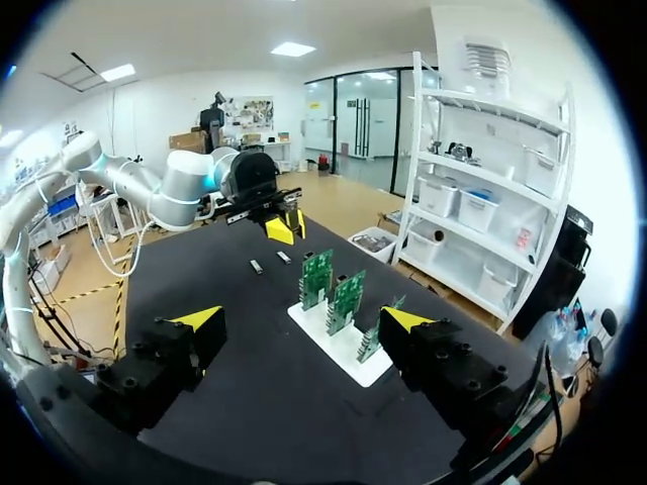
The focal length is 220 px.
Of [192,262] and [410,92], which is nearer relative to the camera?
[192,262]

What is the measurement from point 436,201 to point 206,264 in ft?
4.62

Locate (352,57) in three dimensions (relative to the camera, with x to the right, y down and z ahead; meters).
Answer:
(0.806, -3.285, 2.861)

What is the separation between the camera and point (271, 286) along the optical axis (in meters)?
0.49

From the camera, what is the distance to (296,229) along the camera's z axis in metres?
0.29

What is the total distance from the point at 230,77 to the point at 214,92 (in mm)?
462

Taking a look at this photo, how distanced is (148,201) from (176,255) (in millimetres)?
259

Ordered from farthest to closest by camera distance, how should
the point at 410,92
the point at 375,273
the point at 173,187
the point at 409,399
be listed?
1. the point at 410,92
2. the point at 375,273
3. the point at 173,187
4. the point at 409,399

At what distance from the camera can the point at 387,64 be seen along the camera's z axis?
247.0 centimetres

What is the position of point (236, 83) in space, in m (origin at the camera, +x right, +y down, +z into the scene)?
(-1.454, -3.033, 3.300)

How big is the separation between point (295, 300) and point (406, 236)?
1456mm

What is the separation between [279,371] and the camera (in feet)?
0.99

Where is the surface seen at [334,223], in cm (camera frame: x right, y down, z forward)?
(28.8, -12.2, 240.8)

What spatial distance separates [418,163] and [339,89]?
10.865 ft

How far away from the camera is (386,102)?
2.96 metres

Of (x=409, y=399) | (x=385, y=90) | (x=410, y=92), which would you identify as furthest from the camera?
(x=385, y=90)

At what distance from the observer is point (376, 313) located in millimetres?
415

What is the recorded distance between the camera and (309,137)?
4.69 meters

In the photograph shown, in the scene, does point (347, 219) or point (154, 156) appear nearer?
point (347, 219)

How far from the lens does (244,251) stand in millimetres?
621

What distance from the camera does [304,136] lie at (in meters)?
4.72

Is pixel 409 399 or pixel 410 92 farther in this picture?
pixel 410 92

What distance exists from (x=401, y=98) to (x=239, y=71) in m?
3.14
